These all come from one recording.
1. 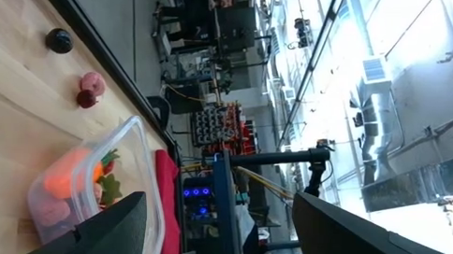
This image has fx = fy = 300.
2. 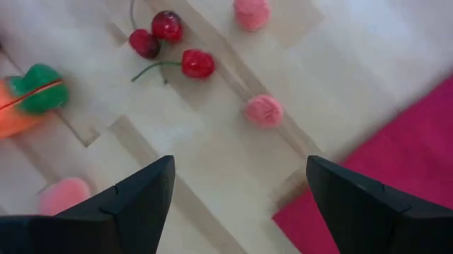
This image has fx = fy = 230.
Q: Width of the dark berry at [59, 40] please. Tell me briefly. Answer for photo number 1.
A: It measures about 2.6cm.
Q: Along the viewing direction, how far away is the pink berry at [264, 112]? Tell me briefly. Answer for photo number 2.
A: The camera is 16.9cm from the pink berry at [264, 112].
